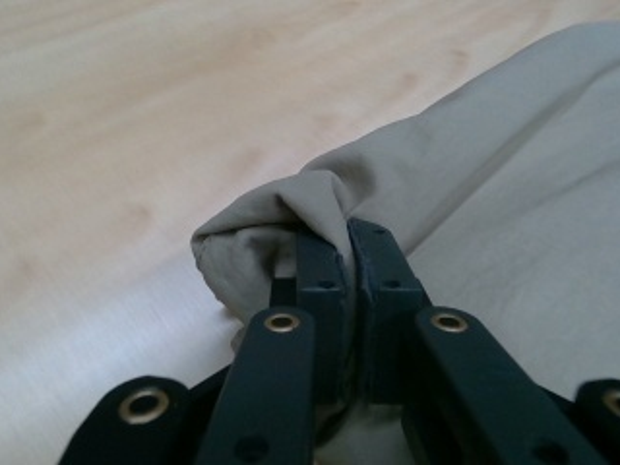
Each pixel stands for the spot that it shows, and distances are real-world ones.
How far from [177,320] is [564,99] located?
0.644 ft

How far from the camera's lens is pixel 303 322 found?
0.240 feet

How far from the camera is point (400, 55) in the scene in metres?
0.207

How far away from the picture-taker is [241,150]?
17.2cm

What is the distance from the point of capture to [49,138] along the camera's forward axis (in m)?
0.167

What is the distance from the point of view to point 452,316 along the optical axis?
0.248ft

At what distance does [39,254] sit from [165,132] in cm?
6.7

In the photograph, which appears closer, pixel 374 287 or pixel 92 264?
pixel 374 287

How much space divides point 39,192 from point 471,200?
0.169m

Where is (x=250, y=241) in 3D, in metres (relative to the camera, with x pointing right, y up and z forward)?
(-0.017, -0.002, 0.119)

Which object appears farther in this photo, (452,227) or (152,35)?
(152,35)

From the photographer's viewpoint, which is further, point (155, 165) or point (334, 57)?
point (334, 57)

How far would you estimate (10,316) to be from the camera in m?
0.133

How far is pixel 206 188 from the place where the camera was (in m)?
0.162

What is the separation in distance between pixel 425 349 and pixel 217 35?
0.618ft

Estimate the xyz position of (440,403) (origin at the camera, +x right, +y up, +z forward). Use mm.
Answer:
(19, -25, 62)

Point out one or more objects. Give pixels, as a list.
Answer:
- cloth [566, 194]

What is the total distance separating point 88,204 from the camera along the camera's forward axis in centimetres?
15.4
